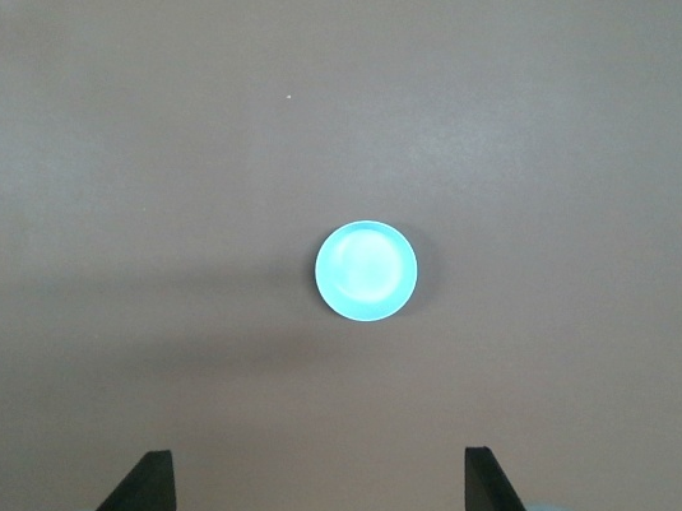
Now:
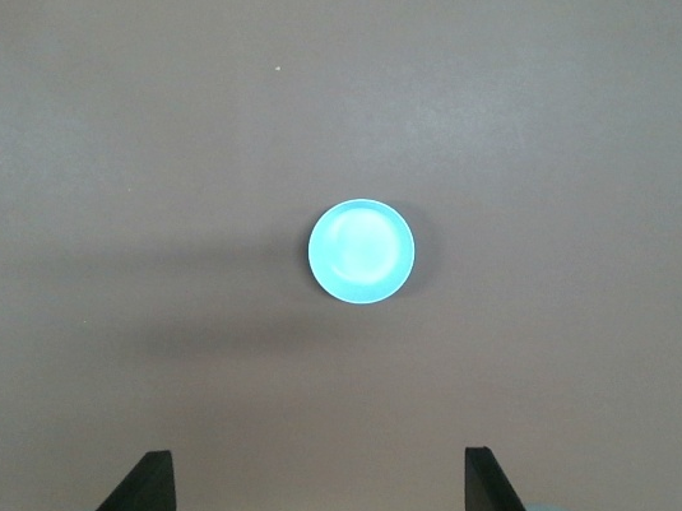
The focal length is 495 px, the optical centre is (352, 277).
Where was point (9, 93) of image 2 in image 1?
[33, 117]
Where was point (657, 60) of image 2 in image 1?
[646, 94]
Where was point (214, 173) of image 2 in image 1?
[226, 195]
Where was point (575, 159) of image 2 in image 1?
[571, 185]
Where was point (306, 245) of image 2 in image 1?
[313, 264]
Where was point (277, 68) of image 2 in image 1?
[288, 96]
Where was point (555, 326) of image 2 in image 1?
[552, 346]
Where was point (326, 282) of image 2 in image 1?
[332, 300]
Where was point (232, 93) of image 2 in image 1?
[245, 119]
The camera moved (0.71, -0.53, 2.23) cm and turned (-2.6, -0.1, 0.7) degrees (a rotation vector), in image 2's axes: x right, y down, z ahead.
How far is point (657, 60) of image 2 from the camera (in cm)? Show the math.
Same point in image 1: (646, 94)
Lens distortion: small
Corrected for the turn = (646, 94) rotated by (2.6, 0.1, -0.7) degrees = (650, 64)
Shift in x = 650 - 657 = -7 px, too small to triangulate
Depth: about 55.1 cm
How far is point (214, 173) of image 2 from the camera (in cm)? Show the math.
Same point in image 1: (226, 195)
Lens distortion: small
Corrected for the turn = (226, 195) rotated by (2.6, 0.1, -0.7) degrees = (225, 173)
Shift in x = 225 - 214 = 11 px
Pixels from centre = 225 - 352 = -127 px
Depth = (focal length * move right - pixels from centre * move ahead) / shift = (495 * 0.71 - (-127) * 2.23) / 11 = (351.45 - (-283.21)) / 11 = 634.66 / 11 = 57.7 cm
